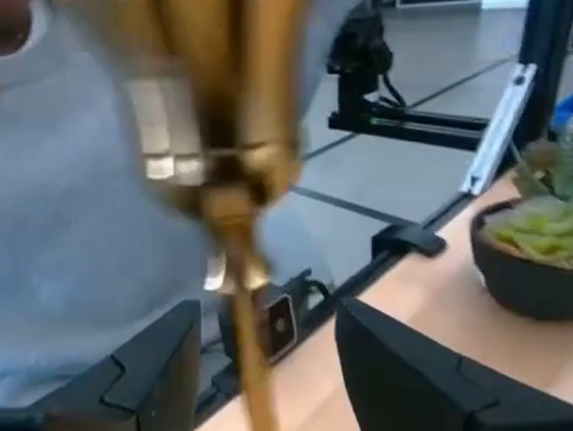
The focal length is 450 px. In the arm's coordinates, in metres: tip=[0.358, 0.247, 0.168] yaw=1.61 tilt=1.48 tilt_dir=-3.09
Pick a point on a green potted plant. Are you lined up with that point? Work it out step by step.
Green potted plant: at (572, 237)
Going straight down, the gripper lands: below the image
Gap right in the image ≈ 0.198 m
Gap up in the image ≈ 0.164 m
Image right, in the arm's axes = (cos(yaw), sin(yaw)) = (cos(1.61), sin(1.61)) = (-0.039, 0.999)
Image up, in the arm's axes = (-sin(yaw), cos(yaw)) = (-0.999, -0.039)
Move = gap right × image right + gap up × image up = 0.198 × (-0.039, 0.999) + 0.164 × (-0.999, -0.039) = (-0.172, 0.191) m
New position = tip + move = (0.358, 0.247) + (-0.172, 0.191) = (0.186, 0.438) m
Length of the move = √((-0.172)² + 0.191²) = 0.257 m
Lined up (within 0.02 m)? 0.257 ≥ 0.02, so no
